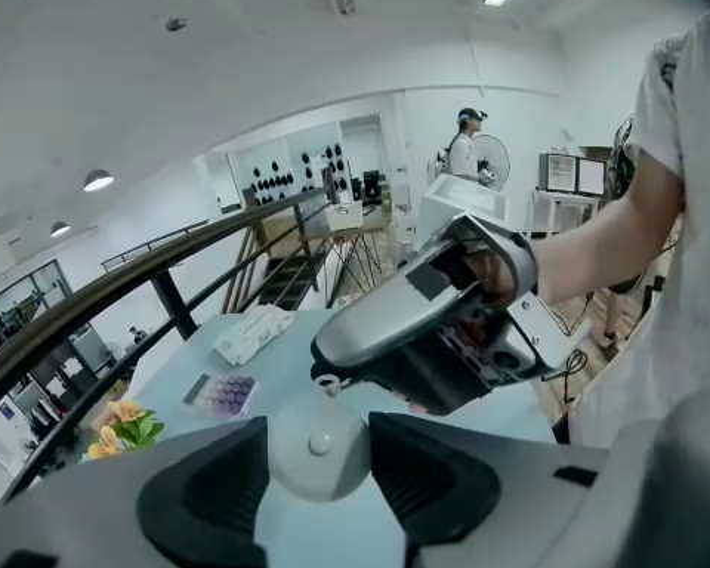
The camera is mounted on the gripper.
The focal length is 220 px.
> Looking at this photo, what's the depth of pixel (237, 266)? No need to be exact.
0.9 m
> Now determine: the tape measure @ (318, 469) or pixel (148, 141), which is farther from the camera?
Pixel (148, 141)
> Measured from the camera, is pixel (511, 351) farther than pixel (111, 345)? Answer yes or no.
No
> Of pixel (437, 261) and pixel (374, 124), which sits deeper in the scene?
Pixel (374, 124)
